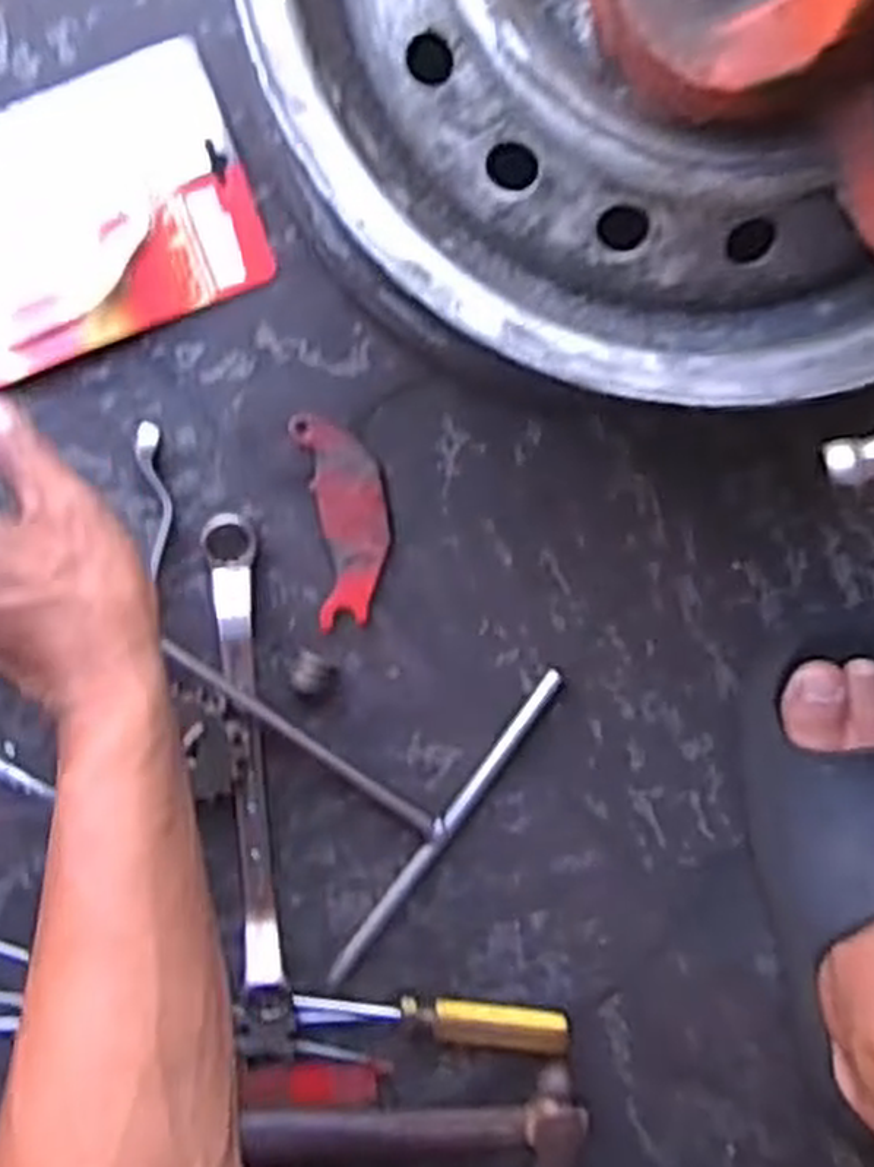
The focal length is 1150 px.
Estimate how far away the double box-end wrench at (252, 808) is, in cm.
57.0
